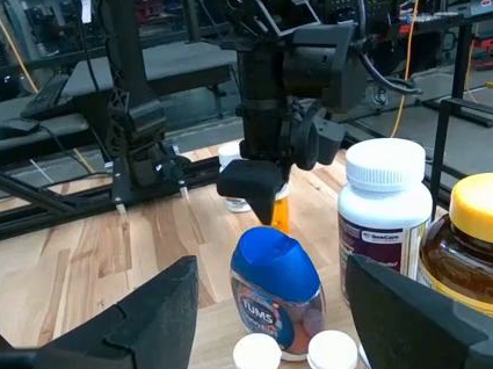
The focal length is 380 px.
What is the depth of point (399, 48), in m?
2.564
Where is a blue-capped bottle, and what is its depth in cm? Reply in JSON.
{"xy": [275, 281], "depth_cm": 23.1}
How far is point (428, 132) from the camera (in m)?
2.731
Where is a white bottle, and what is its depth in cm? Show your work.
Pixel: (383, 197)
Edges: (339, 218), (428, 218)
Span in the image = 428 - 339 = 89 px
Physical span ≈ 5.7 cm
Distance from the camera = focal length · physical span / span in the image = 380 · 5.7 / 89 = 24.3 cm
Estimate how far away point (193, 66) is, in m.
0.944
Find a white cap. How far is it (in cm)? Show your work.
Pixel: (386, 160)
Edges: (346, 164), (425, 164)
Span in the image = 425 - 346 = 79 px
Physical span ≈ 4.9 cm
Distance from the camera = focal length · physical span / span in the image = 380 · 4.9 / 79 = 23.6 cm
